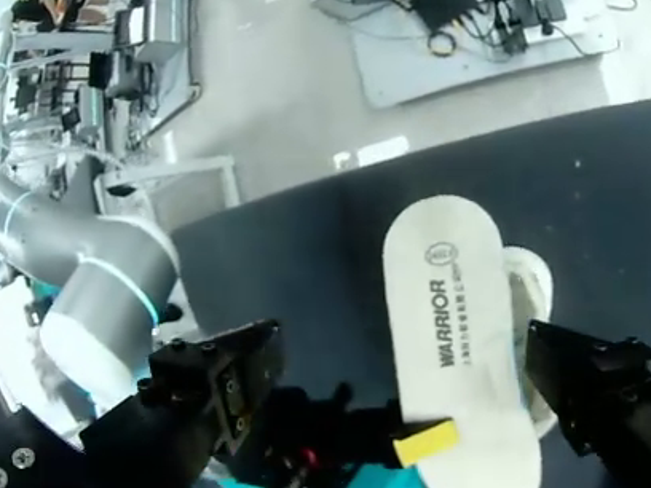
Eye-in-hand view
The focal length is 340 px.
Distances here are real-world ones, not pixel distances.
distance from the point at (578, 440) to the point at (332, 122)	121.3 cm
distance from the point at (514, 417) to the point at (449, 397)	4.2 cm
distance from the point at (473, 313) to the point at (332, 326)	28.7 cm
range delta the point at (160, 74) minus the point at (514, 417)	149.9 cm
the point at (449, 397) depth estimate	17.4 cm
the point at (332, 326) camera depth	43.2 cm
